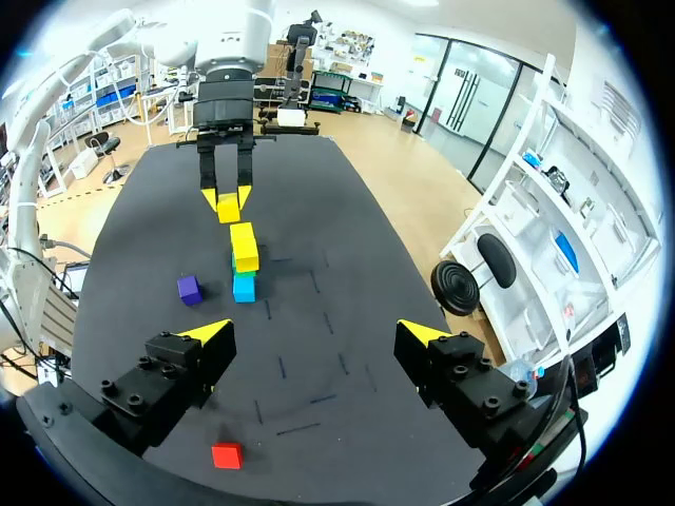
What distance is the spot at pixel column 495, row 173 from the camera at in metres?
Estimated at 2.51 metres.
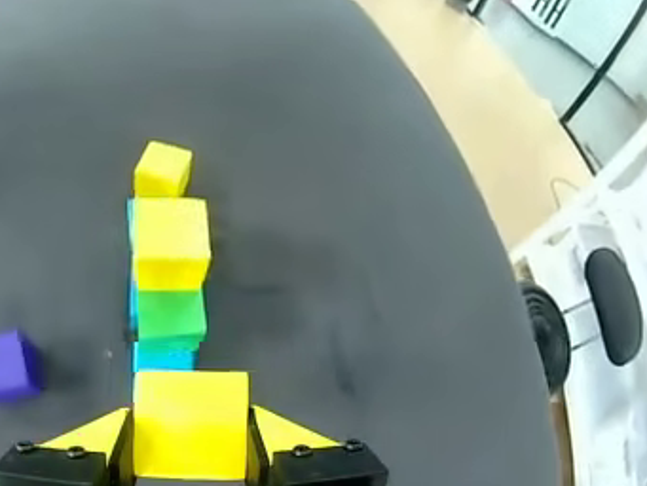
What distance is the spot at pixel column 57, row 331 from the camera at in metres?
Estimated at 0.19 metres.
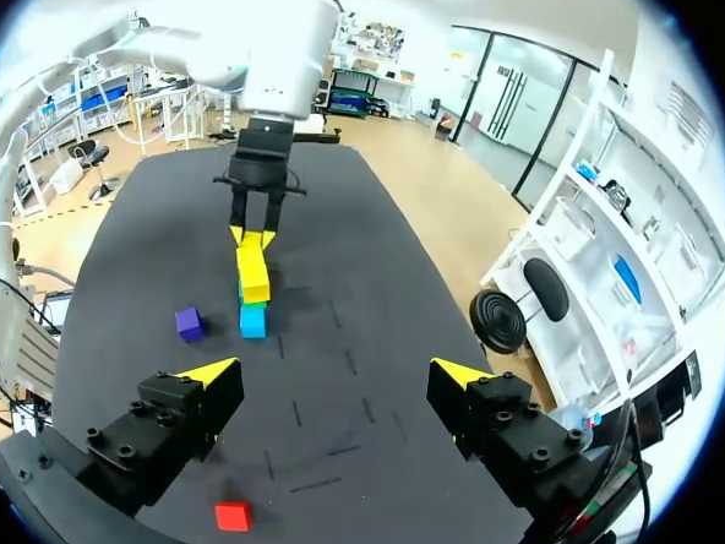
What distance is the spot at pixel column 339, row 63 from the camera at in metres?
Estimated at 2.98 metres.
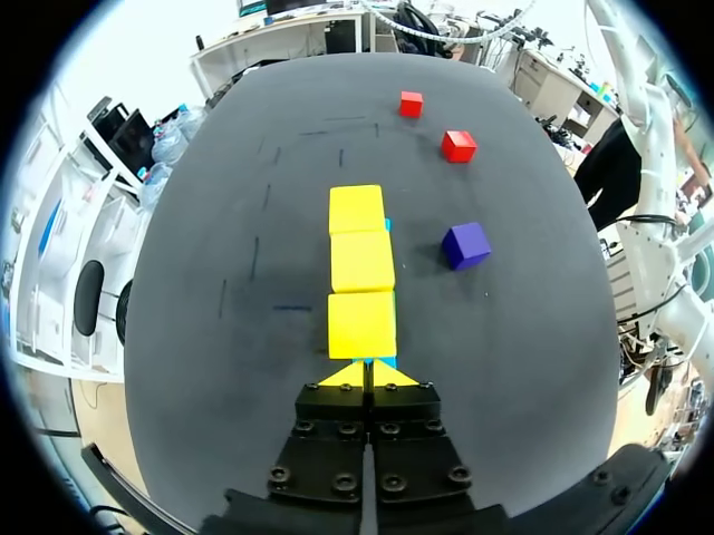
What distance is the spot at pixel column 243, row 379 from the camera at in metres?
Estimated at 0.17 metres.
